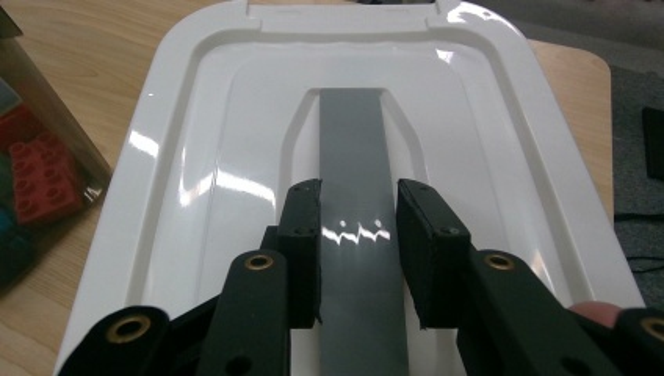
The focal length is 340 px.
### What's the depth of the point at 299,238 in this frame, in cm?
Approximately 7.3 centimeters.

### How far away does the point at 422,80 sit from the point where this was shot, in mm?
Approximately 178 millimeters.

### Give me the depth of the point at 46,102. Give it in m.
Approximately 0.164 meters.

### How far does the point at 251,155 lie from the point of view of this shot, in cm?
Approximately 15.9 centimeters.

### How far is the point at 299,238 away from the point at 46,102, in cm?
Approximately 16.8 centimeters.

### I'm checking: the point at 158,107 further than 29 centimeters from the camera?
No.

